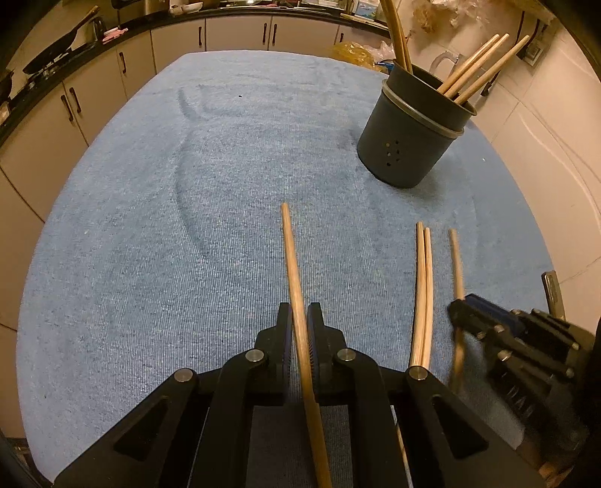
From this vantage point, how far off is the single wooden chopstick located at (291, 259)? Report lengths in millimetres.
143 mm
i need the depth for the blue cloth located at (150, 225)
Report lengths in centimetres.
13.8 cm
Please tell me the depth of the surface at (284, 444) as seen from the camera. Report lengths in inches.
3.6 in
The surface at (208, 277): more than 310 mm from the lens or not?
Nope
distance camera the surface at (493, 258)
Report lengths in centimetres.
18.4 cm
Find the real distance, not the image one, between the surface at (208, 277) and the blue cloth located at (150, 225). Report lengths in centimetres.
6.1 cm
